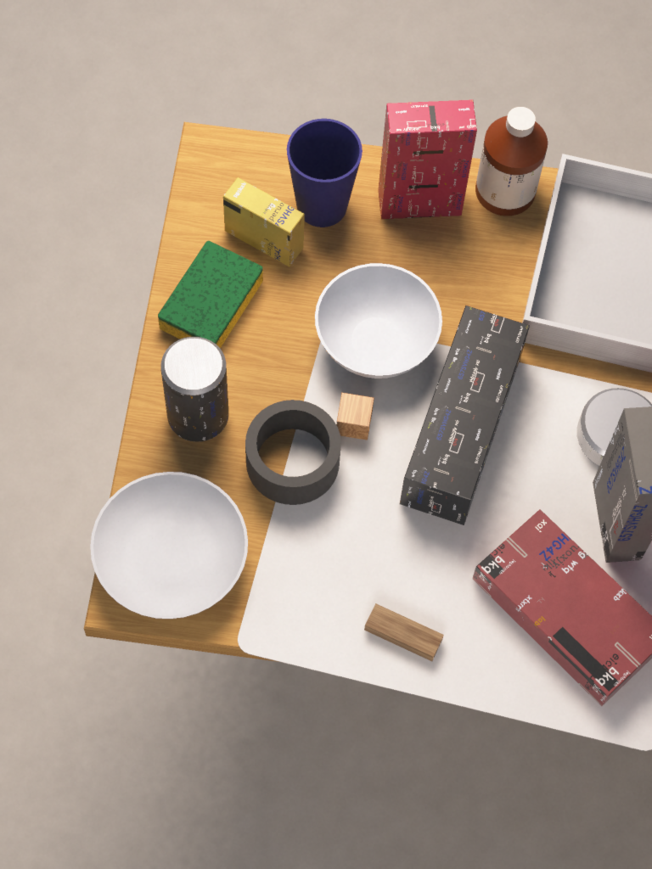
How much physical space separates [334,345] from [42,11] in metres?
1.381

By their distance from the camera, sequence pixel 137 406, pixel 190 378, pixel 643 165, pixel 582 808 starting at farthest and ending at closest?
pixel 643 165, pixel 582 808, pixel 137 406, pixel 190 378

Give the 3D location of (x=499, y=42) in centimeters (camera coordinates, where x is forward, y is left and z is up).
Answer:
(300.2, -30.0, 67.7)

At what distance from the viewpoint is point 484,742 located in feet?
8.161

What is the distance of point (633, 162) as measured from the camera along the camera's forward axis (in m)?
2.906

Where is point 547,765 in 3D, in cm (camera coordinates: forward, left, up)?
(247.6, -31.5, -47.1)

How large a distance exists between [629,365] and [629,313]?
65 millimetres

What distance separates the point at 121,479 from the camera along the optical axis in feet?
6.008

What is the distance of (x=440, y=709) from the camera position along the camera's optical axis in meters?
2.506

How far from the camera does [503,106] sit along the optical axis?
2.946m

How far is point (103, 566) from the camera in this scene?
69.42 inches

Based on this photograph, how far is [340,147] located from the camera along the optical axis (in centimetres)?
192.2

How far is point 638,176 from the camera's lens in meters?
1.949

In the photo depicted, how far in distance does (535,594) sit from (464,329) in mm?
292

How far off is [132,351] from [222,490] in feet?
3.220

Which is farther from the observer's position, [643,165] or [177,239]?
[643,165]

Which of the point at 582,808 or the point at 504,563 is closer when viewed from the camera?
the point at 504,563
